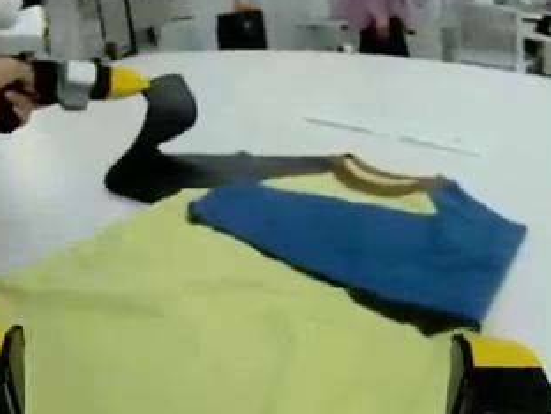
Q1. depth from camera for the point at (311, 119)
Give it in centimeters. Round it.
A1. 62 centimeters.

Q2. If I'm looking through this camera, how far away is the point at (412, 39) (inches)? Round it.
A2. 86 inches.

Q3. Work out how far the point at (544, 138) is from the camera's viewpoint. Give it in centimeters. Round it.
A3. 46 centimeters.

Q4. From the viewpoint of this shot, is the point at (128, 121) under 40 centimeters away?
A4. Nope.

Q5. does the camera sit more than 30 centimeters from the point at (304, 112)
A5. Yep.

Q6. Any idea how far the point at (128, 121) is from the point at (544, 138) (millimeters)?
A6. 782 millimeters.

